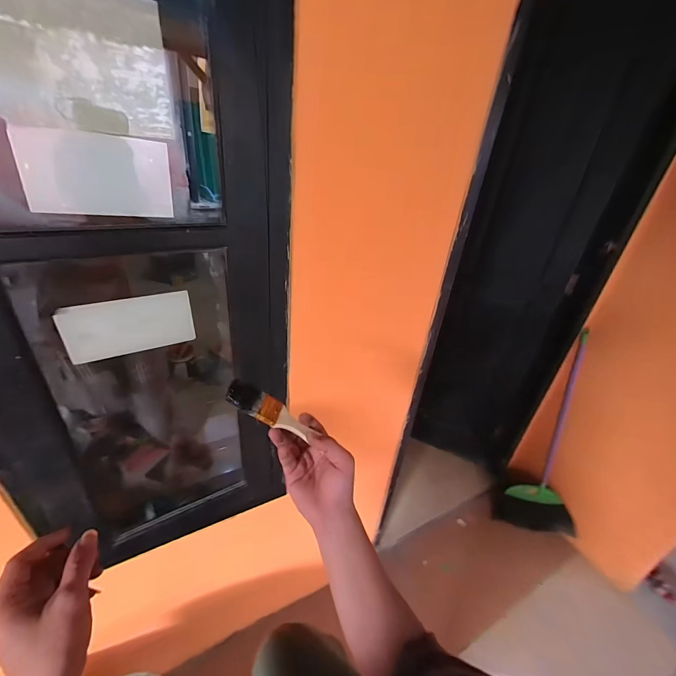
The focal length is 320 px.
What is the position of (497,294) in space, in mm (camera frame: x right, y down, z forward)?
(743, -201, 1506)

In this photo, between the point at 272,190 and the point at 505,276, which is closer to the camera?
the point at 272,190

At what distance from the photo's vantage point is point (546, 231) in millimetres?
1210

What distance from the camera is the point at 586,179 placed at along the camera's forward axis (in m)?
1.151

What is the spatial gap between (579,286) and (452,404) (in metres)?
0.938

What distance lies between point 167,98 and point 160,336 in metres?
0.315

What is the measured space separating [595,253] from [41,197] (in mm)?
1490

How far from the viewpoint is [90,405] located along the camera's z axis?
138.4cm

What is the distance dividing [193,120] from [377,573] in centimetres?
59.0

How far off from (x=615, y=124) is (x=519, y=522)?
5.733ft

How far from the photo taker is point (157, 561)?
1.157m

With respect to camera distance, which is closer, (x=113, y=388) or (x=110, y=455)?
(x=110, y=455)

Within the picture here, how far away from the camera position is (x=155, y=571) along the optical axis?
1145mm

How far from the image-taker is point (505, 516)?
1708mm

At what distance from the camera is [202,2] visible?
0.359 meters

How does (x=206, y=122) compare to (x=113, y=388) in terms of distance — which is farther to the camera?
(x=113, y=388)

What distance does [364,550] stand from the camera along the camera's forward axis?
380 millimetres

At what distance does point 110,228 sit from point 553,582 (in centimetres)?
163.1

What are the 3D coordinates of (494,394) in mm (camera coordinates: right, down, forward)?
(815, 292, 1687)

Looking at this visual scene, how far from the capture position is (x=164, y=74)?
37.1cm

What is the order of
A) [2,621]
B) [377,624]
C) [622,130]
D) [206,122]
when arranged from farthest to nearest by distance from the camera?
[622,130] → [206,122] → [377,624] → [2,621]

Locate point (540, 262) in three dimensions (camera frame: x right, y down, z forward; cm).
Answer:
(80.0, -29.8, 127.8)

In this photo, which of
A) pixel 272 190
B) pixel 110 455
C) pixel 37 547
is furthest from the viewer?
pixel 110 455
